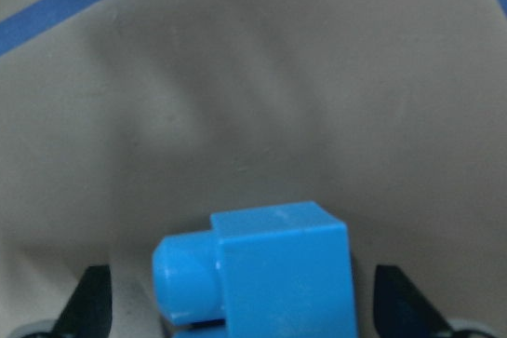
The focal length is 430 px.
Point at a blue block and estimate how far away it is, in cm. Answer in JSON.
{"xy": [270, 271], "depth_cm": 12.4}
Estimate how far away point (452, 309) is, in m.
0.16
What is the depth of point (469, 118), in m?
0.16
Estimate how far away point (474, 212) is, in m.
0.16
